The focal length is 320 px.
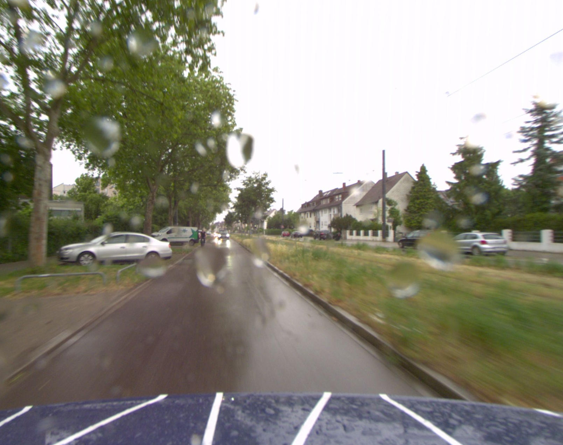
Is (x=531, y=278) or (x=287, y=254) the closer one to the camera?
(x=531, y=278)

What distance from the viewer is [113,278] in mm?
9213

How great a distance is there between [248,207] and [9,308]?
90.9 ft

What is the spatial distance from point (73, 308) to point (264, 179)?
20593mm

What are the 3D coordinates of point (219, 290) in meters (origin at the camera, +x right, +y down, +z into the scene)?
(-1.77, 1.89, 8.57)

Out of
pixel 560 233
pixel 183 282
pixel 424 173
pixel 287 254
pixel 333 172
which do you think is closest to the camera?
pixel 183 282

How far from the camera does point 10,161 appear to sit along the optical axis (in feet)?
34.7

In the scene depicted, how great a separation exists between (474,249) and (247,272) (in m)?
16.6

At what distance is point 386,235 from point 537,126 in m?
19.4

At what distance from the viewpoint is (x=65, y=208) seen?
29518mm

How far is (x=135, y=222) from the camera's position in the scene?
97.0 feet

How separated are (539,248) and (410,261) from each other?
11.8 metres

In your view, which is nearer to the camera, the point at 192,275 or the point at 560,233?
the point at 192,275

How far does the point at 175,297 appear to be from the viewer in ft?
24.8

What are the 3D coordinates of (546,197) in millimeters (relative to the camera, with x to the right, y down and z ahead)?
(18007, -1663, 26728)

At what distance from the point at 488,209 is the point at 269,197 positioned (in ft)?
58.4

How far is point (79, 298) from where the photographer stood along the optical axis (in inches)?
265

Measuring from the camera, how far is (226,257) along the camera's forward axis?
19136mm

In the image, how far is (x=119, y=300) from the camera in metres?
6.94

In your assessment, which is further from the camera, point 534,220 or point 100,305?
point 534,220

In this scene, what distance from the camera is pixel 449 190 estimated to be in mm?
33131

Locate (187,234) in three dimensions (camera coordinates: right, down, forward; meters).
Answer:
(-9.81, 1.17, 31.23)

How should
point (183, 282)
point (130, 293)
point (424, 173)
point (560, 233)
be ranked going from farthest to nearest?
point (424, 173) → point (560, 233) → point (183, 282) → point (130, 293)
